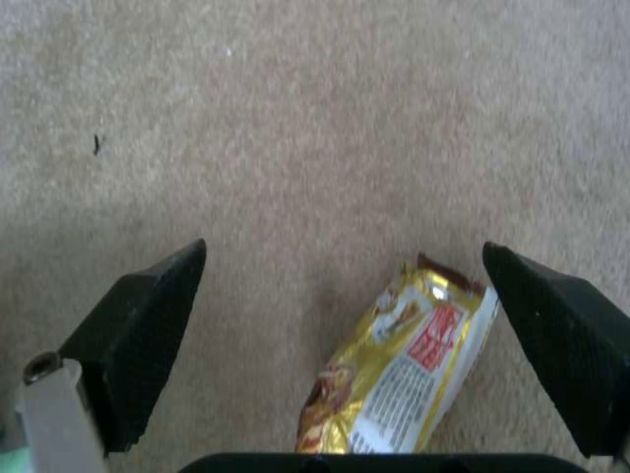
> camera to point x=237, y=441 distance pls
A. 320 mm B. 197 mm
B
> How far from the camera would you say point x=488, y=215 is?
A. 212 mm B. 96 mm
A
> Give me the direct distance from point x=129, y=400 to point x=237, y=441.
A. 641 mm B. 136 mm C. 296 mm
B
